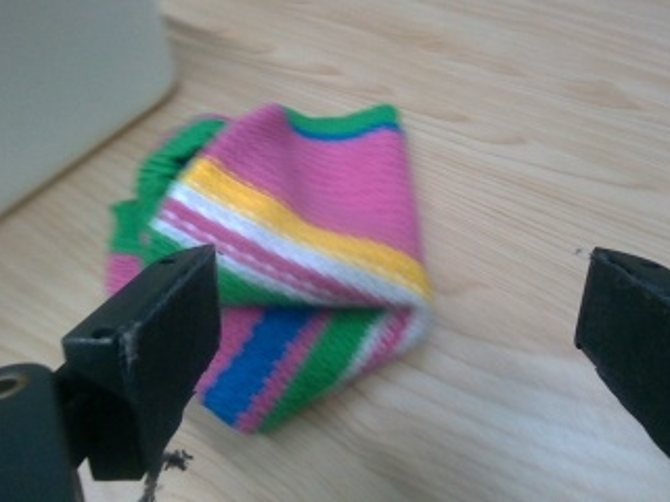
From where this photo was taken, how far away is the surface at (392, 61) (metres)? 0.286
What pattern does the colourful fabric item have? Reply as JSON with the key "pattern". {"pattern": "stripes"}
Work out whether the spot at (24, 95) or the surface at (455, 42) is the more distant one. surface at (455, 42)
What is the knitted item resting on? The knitted item is resting on a surface with a light wood grain.
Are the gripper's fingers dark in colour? Yes, they are.
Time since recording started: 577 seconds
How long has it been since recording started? It has been 577 seconds since recording started.
